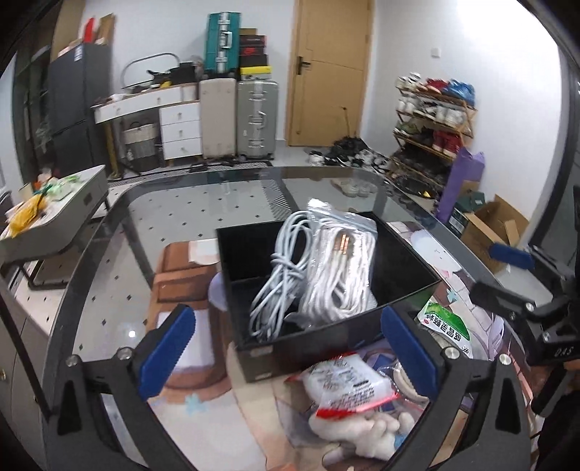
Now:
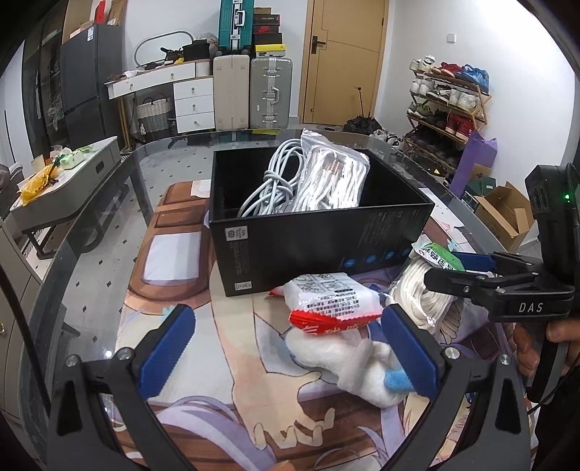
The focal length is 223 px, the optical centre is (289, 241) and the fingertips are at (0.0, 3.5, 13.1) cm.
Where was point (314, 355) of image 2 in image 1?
[335, 434]
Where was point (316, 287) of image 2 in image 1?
[336, 381]
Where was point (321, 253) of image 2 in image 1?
[336, 345]
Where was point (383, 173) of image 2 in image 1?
[389, 241]
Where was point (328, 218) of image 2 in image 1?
[346, 324]
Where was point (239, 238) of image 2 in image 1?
[263, 353]
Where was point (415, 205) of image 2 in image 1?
[424, 288]
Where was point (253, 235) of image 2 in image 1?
[276, 349]
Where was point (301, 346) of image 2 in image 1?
[323, 428]
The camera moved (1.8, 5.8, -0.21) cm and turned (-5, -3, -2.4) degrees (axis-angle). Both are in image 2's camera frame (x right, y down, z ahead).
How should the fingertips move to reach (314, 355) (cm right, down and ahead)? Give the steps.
In image 1: (335, 434)
Lens distortion: too large to triangulate
Depth ≈ 12.1 cm
Right of the camera ≈ 1.5 cm
Down from the camera ≈ 6.9 cm
Offset = (right, down, depth) − fingertips = (1.5, 6.9, 12.1) − (0.0, 3.5, 13.1) = (1.5, 3.4, -1.0) cm
Is that point where the fingertips would close? no
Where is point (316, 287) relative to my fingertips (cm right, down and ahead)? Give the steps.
In image 1: (336, 381)
Lens distortion: too large to triangulate
Depth ≈ 13.7 cm
Right of the camera = (x − centre x) × depth ÷ focal length = (316 − 289) × 13.7 ÷ 223 = 1.7 cm
Down from the camera = (y − centre y) × depth ÷ focal length = (287 − 241) × 13.7 ÷ 223 = 2.8 cm
Offset = (right, down, depth) − fingertips = (1.7, 2.8, 13.7) − (0.0, 3.5, 13.1) = (1.7, -0.7, 0.6) cm
Is that point where the fingertips would close? maybe
